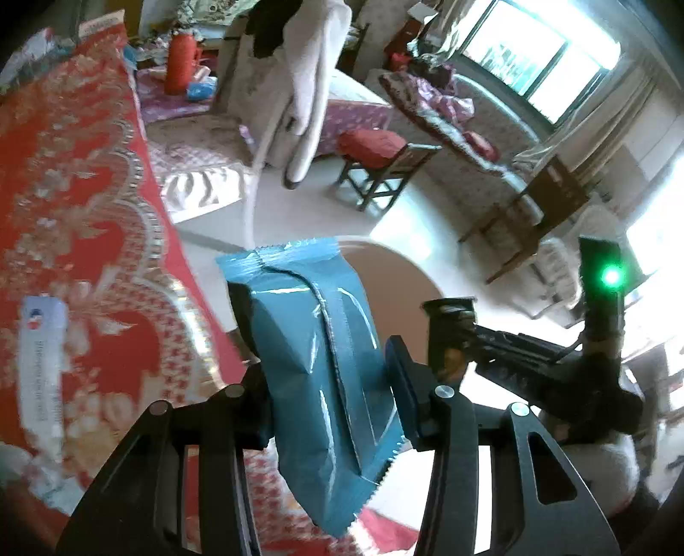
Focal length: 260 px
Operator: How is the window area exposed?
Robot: Very bright, overexposed
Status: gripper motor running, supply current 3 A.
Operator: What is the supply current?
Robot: The supply current is 3 A.
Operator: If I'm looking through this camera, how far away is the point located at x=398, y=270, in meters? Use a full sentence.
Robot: The camera sees the point located at x=398, y=270 at a depth of 0.37 meters.
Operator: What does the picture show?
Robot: A black gripper holds a shiny blue packet beside a red patterned tablecloth, in a cluttered room with chairs and a bright window.
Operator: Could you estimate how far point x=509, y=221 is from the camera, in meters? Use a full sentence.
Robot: Relative to the camera, point x=509, y=221 sits at a depth of 1.30 meters.
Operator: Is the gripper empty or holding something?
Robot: Holding something
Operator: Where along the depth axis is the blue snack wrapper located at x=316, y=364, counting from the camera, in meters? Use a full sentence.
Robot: The blue snack wrapper located at x=316, y=364 appears at a camera distance of 0.08 meters.
